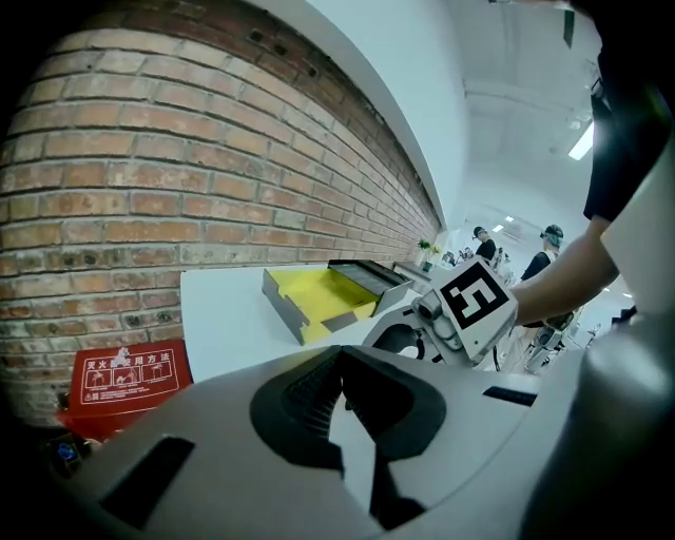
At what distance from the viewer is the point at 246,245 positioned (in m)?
0.409

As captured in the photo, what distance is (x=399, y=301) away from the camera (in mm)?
540

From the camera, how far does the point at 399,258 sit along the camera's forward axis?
4.734ft

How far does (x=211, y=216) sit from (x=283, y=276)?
232 millimetres

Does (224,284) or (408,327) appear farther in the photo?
(224,284)

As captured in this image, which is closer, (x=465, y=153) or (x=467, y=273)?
(x=467, y=273)

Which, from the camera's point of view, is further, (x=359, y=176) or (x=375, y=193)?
(x=375, y=193)

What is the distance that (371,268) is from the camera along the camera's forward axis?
56.1 centimetres

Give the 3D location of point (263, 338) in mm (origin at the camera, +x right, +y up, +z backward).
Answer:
(-123, -113, -234)

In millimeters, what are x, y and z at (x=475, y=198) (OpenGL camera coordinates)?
(2506, 1292, -2255)

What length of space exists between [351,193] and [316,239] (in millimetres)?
250

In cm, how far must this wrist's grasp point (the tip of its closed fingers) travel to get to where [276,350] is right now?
16.8

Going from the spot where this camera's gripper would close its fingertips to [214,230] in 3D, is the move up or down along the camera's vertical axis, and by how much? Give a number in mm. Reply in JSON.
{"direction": "up", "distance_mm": 149}

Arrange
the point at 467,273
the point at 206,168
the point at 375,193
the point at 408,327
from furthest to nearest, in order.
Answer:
the point at 375,193 > the point at 206,168 > the point at 408,327 > the point at 467,273

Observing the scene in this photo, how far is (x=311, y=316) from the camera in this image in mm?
323

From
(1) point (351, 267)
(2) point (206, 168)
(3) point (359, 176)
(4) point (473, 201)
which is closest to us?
(2) point (206, 168)

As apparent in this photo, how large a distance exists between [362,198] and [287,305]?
1.989ft

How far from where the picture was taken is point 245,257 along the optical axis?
0.421 m

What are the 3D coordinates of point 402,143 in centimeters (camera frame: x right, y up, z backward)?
(32.2, 63.4, -65.2)

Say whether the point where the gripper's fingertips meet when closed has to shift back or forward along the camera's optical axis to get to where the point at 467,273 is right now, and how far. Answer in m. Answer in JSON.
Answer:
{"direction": "forward", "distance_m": 0.026}

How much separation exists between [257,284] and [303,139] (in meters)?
0.429

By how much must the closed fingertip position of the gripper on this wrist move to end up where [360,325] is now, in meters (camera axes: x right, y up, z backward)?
(0.042, -0.077, -0.243)

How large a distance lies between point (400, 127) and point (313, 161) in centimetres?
44.4

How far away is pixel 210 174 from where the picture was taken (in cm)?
26.9

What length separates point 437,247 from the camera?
5.962 ft

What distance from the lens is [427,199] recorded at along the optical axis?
56.01 inches

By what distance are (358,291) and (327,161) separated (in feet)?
1.439
